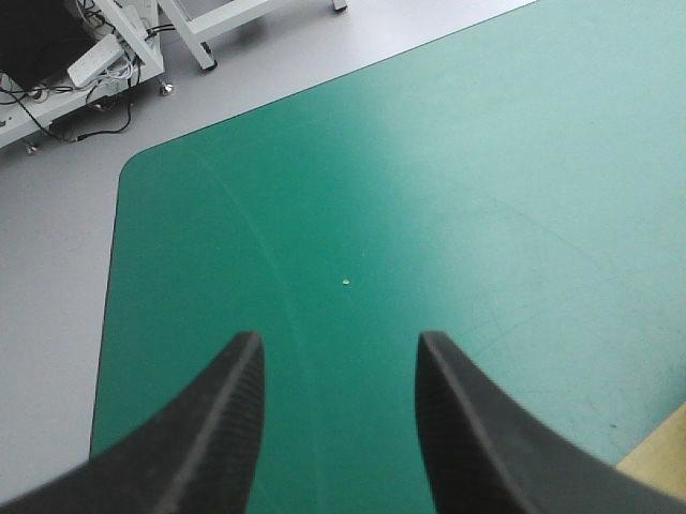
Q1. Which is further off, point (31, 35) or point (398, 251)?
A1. point (31, 35)

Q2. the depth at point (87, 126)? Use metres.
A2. It's roughly 2.44 meters from the lens.

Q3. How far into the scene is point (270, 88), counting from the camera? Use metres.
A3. Point (270, 88) sits about 2.14 meters away.

